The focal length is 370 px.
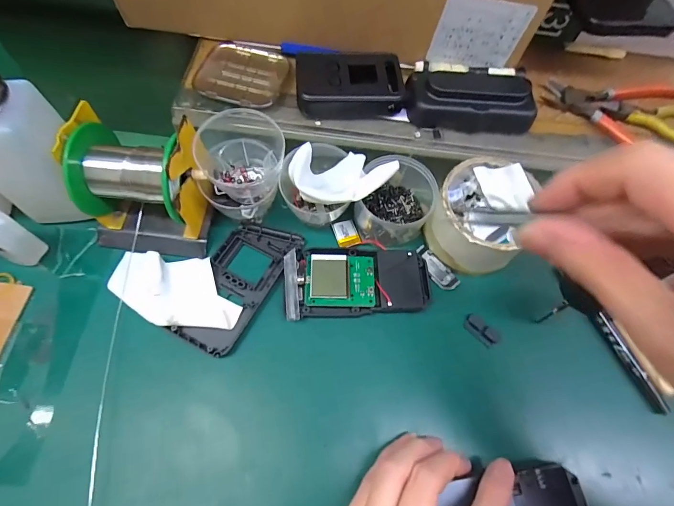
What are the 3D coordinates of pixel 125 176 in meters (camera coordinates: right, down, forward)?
(-0.153, -0.056, 0.269)

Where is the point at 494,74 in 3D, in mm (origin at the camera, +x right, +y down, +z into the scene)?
(138, -157, 327)

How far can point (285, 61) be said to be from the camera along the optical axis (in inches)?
13.00

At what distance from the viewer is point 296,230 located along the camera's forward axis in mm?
326

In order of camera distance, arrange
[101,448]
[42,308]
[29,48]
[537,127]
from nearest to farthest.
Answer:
[101,448] → [42,308] → [537,127] → [29,48]

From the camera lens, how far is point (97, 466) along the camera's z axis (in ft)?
0.77

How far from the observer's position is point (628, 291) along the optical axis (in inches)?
5.54

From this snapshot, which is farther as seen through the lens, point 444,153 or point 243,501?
point 444,153

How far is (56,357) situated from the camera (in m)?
0.27

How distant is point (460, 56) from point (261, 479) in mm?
381

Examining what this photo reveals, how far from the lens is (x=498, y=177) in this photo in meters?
0.29

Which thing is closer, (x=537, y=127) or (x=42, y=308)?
(x=42, y=308)

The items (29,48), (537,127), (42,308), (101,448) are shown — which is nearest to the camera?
(101,448)

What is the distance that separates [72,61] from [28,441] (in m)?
0.42

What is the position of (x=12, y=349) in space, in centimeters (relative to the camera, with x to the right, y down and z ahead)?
(-23.6, 7.0, 27.0)

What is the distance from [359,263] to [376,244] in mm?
28

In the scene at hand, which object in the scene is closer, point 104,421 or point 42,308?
point 104,421

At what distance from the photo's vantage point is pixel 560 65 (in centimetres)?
37.3

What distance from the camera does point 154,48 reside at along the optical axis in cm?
52.5

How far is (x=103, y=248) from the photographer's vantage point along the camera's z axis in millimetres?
307

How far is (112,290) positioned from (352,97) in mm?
241

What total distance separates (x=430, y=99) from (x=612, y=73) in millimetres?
221

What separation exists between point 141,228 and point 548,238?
0.29 metres
